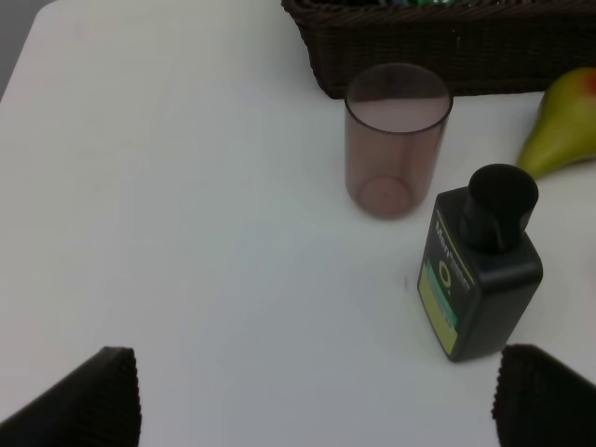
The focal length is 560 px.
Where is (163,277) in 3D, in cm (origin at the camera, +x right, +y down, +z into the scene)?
(-9.5, 3.4, 38.6)

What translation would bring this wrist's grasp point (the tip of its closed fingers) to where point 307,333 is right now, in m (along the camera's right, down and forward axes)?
(0.000, 0.039, 0.239)

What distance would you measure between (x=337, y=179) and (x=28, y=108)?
10.41 inches

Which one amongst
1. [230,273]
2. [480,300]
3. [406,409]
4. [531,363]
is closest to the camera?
[531,363]

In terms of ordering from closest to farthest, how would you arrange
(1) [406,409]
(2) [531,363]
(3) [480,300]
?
(2) [531,363], (3) [480,300], (1) [406,409]

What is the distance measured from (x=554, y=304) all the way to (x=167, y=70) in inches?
14.46

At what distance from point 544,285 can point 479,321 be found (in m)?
0.109

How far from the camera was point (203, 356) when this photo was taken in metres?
0.354

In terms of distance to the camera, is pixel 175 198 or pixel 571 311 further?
pixel 175 198

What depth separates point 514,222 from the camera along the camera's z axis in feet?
0.829

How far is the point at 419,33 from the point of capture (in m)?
0.412

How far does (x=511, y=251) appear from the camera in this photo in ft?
0.882

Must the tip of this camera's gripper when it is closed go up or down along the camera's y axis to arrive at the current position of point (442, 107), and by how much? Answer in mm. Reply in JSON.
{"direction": "up", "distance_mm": 105}

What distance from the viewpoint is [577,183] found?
42.7 cm

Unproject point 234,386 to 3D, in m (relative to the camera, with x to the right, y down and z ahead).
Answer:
(-0.042, 0.097, 0.343)

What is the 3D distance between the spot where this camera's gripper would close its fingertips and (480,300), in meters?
0.172

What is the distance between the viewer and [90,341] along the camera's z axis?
0.358 meters

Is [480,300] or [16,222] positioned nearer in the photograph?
[480,300]

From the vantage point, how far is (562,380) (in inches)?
3.97

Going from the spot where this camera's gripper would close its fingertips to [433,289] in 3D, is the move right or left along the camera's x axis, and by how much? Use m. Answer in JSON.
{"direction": "right", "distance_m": 0.073}

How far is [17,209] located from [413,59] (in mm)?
315

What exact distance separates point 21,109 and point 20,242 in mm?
136

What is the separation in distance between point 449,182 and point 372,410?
0.186 meters

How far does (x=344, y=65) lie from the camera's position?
439 millimetres

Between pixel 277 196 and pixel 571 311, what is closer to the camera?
pixel 571 311

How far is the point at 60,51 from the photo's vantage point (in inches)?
20.29

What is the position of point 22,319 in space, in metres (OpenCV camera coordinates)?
(-0.179, 0.059, 0.365)
